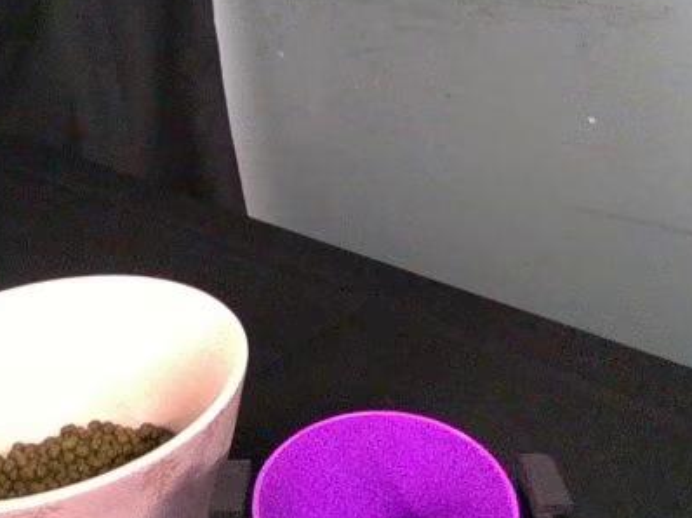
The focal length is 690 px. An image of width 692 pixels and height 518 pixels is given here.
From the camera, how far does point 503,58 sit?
0.679 metres

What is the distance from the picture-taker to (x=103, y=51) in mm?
841

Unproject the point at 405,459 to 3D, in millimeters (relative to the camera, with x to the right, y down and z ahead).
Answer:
(16, 53, 182)

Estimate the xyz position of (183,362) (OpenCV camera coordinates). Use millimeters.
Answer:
(-67, 43, 284)

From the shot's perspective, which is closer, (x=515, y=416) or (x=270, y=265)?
(x=515, y=416)

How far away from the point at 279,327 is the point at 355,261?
0.287ft

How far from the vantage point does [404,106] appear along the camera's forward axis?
0.778 metres

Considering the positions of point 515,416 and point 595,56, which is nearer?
point 515,416

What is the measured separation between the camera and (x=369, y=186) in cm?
85.7

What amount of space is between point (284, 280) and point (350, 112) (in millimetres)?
430

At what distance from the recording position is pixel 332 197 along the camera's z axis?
905 mm

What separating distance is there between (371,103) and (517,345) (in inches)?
19.40

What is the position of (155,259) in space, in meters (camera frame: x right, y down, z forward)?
(-0.136, 0.000, 0.488)

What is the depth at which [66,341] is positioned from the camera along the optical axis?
28.8cm

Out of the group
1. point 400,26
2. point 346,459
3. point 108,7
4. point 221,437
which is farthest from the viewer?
point 108,7

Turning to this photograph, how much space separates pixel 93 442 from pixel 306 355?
12.7cm

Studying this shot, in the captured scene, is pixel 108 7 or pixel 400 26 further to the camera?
pixel 108 7

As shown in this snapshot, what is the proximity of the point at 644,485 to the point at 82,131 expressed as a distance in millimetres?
790

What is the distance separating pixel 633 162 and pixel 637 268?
0.349ft

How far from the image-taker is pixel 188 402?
0.283 meters

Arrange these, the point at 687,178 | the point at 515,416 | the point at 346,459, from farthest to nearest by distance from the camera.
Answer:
the point at 687,178
the point at 515,416
the point at 346,459

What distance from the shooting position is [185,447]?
199mm

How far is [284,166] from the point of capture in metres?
0.945
